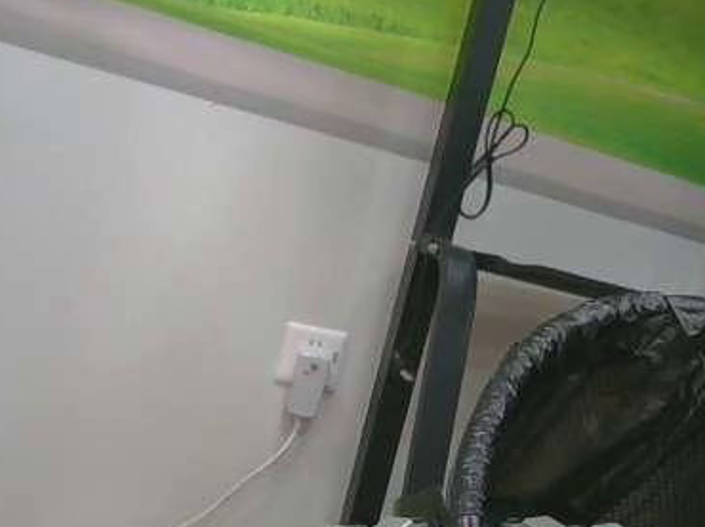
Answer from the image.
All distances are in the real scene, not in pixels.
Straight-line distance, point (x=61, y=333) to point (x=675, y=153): 35.9 inches.
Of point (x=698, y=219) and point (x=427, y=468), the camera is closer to point (x=427, y=468).
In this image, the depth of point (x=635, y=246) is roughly 44.5 inches.
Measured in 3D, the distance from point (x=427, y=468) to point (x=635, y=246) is 22.0 inches.
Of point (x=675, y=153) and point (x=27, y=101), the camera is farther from point (x=675, y=153).
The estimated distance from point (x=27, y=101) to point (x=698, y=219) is 37.6 inches.
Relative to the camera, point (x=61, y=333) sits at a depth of 38.7 inches.
